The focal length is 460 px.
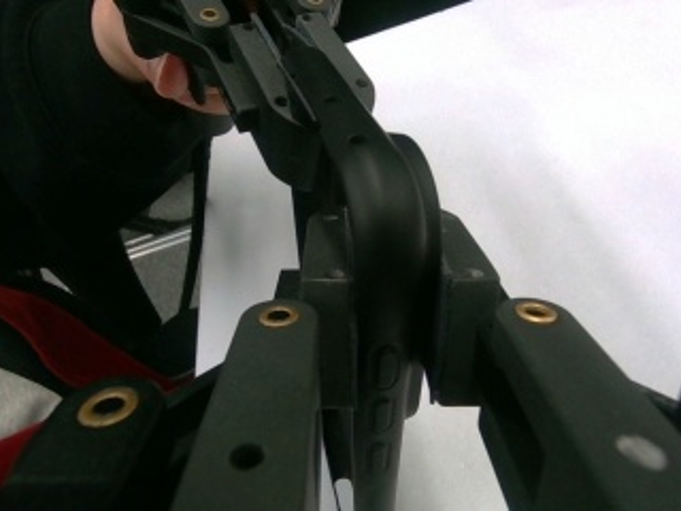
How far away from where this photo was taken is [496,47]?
0.390m

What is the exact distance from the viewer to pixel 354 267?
0.256 ft

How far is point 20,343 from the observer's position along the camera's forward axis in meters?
0.273

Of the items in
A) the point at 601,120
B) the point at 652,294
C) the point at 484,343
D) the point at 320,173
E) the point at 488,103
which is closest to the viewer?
the point at 484,343

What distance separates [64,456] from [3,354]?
269mm

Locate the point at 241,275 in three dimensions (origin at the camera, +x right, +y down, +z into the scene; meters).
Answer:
(-0.066, 0.014, 0.312)

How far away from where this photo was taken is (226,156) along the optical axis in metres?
0.410

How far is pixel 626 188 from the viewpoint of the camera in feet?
0.865

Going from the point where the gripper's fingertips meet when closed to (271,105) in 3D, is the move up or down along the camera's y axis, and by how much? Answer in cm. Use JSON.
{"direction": "up", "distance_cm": 3.8}

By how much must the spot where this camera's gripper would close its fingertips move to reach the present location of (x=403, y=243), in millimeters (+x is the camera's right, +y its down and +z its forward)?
(0, -8, -36)

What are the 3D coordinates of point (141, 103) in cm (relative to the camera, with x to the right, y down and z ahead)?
(-10.2, -7.8, 23.8)

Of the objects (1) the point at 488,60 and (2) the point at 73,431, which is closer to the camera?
(2) the point at 73,431

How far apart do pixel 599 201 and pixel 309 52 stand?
0.218m

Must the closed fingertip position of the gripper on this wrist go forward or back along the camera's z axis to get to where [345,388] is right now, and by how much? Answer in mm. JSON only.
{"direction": "back", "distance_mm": 31}

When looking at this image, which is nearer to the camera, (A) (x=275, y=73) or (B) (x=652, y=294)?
(A) (x=275, y=73)

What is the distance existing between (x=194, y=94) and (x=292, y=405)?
0.456ft

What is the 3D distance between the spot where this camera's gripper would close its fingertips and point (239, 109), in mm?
55

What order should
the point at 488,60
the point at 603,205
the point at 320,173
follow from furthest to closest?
1. the point at 488,60
2. the point at 603,205
3. the point at 320,173

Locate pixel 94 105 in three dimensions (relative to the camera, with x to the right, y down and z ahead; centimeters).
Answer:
(-12.8, -7.8, 24.0)

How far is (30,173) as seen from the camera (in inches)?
10.90

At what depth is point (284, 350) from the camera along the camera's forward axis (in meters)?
0.065

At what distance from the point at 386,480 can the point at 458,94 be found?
0.327 metres

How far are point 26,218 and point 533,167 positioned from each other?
0.342 meters

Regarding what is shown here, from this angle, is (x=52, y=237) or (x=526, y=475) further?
(x=52, y=237)

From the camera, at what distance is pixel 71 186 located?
28.4cm

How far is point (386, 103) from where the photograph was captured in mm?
386

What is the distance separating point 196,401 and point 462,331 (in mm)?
44
